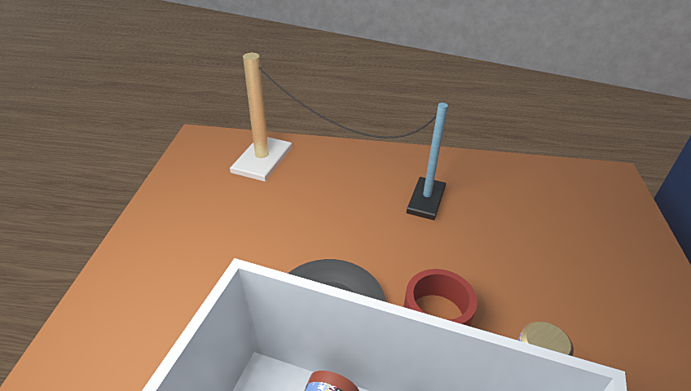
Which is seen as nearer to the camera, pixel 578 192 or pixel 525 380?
pixel 525 380

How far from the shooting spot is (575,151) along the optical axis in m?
2.323

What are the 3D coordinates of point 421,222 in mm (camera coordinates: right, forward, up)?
(131, 828, -47)

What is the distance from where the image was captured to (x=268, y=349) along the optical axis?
61.4cm

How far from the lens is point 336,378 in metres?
0.539

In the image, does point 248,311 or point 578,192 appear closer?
point 248,311

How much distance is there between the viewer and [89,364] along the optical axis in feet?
2.017

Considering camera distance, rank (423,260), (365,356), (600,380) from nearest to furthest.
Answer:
(600,380)
(365,356)
(423,260)

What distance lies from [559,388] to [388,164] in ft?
1.838

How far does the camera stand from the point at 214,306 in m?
0.488

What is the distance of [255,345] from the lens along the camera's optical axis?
0.619 m

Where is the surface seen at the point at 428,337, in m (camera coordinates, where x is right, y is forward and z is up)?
(0.084, 0.487, -0.144)

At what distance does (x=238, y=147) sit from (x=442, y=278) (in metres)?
0.515

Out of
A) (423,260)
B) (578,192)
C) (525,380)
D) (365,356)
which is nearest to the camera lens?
(525,380)

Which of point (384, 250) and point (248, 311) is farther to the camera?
point (384, 250)

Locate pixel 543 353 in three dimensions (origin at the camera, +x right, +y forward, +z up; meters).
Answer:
(0.186, 0.452, -0.148)

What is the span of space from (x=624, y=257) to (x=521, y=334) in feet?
1.236

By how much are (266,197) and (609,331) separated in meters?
0.579

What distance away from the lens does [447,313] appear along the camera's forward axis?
0.688 metres

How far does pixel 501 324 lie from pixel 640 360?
0.180 m

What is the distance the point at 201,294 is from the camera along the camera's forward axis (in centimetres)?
70.2

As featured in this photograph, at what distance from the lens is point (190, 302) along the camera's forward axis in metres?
0.691

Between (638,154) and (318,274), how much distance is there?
7.144ft
